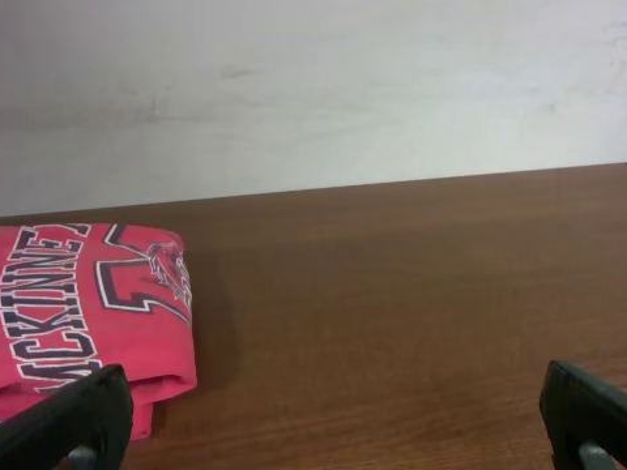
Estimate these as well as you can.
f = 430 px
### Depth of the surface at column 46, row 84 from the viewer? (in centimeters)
Depth: 54.3 centimeters.

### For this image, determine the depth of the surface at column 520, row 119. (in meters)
Looks like 0.610 meters.

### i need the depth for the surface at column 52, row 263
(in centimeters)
The camera is 32.4 centimeters from the surface at column 52, row 263.

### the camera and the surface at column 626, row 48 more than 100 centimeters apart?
No.

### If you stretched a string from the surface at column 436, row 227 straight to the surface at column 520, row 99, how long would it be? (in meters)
Somewhere around 0.255 meters.

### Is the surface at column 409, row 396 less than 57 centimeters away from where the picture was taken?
Yes.

